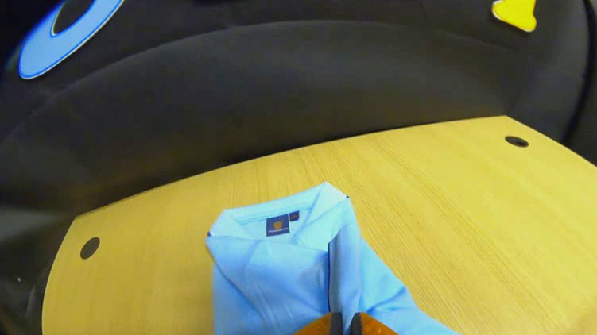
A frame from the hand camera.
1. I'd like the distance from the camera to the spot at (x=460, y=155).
Roughly 34.8 centimeters.
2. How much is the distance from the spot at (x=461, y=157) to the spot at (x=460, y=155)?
Estimated: 0.6 centimeters.
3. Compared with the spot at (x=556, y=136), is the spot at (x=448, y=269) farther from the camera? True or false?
false
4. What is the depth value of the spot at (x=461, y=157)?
Estimated at 34.3 centimeters.
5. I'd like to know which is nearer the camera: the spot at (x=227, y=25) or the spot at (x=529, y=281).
The nearer one is the spot at (x=529, y=281).
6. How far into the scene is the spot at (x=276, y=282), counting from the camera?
I'd estimate 20.6 centimeters.
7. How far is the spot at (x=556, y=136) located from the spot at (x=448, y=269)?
Around 87.8 centimeters.
